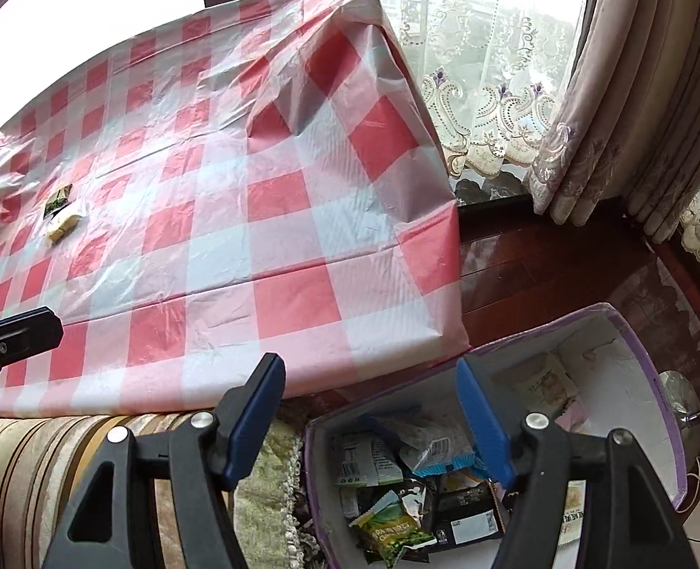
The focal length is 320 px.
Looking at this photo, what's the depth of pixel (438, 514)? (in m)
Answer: 0.21
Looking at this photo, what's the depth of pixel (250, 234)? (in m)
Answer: 0.25
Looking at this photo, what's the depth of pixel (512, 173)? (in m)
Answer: 1.05
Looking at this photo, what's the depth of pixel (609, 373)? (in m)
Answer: 0.24
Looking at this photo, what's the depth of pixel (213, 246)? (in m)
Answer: 0.25
